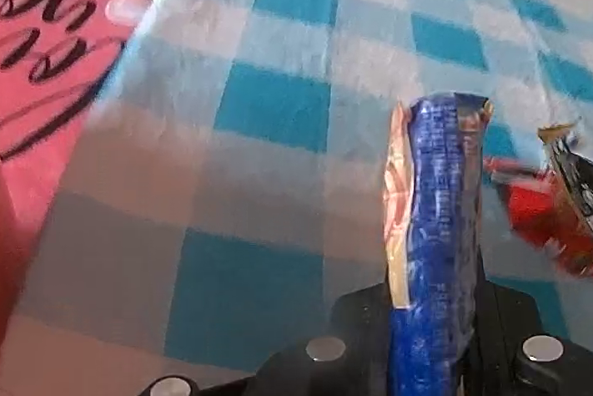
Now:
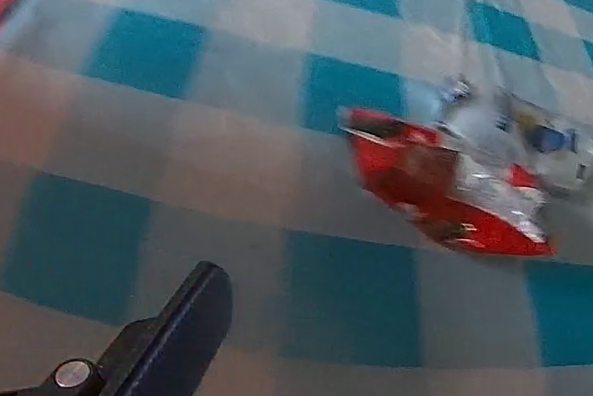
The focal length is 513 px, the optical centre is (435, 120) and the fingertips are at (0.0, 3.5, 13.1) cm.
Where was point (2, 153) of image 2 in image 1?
[139, 208]
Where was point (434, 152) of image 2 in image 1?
[569, 195]
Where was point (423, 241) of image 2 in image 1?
[561, 274]
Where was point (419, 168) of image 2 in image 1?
[560, 210]
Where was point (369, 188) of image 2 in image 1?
[514, 230]
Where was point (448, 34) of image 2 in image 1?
[533, 85]
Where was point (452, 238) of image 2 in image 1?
[587, 270]
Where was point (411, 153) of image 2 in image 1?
[555, 198]
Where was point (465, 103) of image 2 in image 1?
[574, 150]
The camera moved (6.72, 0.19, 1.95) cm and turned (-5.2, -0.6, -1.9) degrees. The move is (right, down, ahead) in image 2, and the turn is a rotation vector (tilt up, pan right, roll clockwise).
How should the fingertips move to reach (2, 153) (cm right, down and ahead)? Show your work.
Same point in image 1: (139, 208)
Lens distortion: too large to triangulate
Estimated depth ≈ 15.6 cm
Right of the camera ≈ -18.0 cm
Down from the camera ≈ 1.4 cm
From the fingertips = (right, down, depth) - fingertips = (-18.0, 1.4, 15.6) - (0.0, 3.5, 13.1) = (-18.0, -2.1, 2.5) cm
Is that point where the fingertips would close? no
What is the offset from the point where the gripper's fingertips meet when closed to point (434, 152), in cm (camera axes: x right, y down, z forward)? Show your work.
Same point in image 1: (569, 195)
Lens distortion: small
Without the rotation = (569, 195) rotated by (5.2, 0.6, 1.9) degrees = (572, 153)
Parallax in x = 572 - 434 = 138 px
Pixels from centre = 572 - 435 = 137 px
Depth = (focal length × move right - pixels from centre × move ahead) / parallax = (513 × 6.72 - 137 × 1.95) / 138 = (3447.36 - 267.15) / 138 = 3180.21 / 138 = 23.0 cm
Right of the camera = (x - centre x) × depth / focal length = (434 - 435) × 23.0 / 513 = 0.0 cm
Down from the camera = (y - centre y) × depth / focal length = (152 - 120) × 23.0 / 513 = 1.4 cm
From the fingertips = (right, down, depth) - fingertips = (0.0, 1.4, 23.0) - (0.0, 3.5, 13.1) = (0.0, -2.1, 9.9) cm
Is that point where the fingertips would close? no
